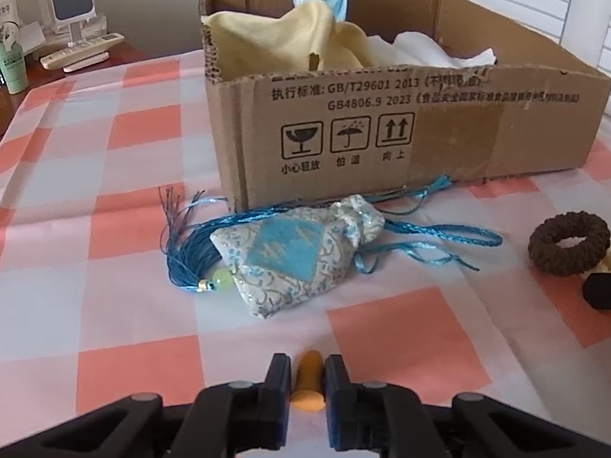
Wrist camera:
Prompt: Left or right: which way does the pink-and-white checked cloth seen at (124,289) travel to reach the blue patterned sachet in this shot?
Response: right

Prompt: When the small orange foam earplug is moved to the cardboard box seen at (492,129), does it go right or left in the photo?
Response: right

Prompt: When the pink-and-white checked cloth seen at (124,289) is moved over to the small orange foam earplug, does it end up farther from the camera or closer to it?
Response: closer

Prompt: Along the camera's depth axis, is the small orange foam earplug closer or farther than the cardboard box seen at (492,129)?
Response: closer

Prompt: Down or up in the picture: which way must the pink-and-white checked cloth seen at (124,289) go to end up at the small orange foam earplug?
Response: down

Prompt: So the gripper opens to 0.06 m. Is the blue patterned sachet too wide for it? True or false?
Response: false

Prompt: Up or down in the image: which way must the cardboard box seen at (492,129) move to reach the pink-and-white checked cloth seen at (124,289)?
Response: down

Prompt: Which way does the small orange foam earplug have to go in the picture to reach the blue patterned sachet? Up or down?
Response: up

